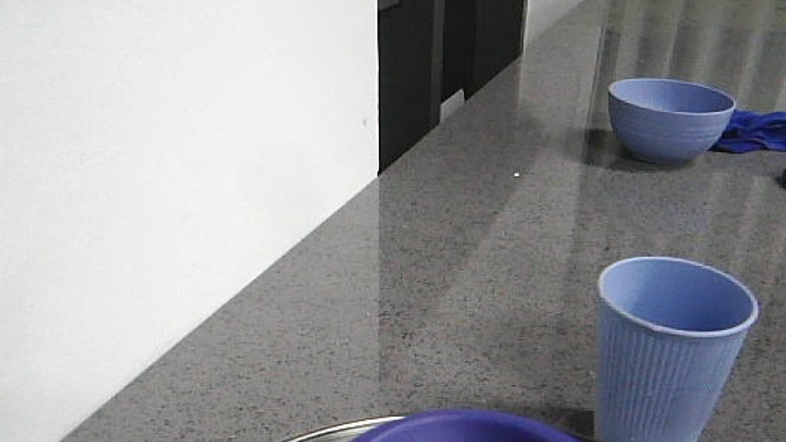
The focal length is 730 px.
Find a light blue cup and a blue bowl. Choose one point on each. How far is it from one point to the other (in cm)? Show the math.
Light blue cup: pixel (662, 371), depth ≈ 36.9 cm
Blue bowl: pixel (665, 120), depth ≈ 78.4 cm
Difference across the image ≈ 25.8 cm
Depth difference = 78.4 - 36.9 = 41.5 cm
Distance = √(difference across the image² + depth difference²) = √(25.8² + 41.5²) = 48.9 cm
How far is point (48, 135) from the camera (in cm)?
36.4
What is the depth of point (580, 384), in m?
0.49
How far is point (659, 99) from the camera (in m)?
0.88
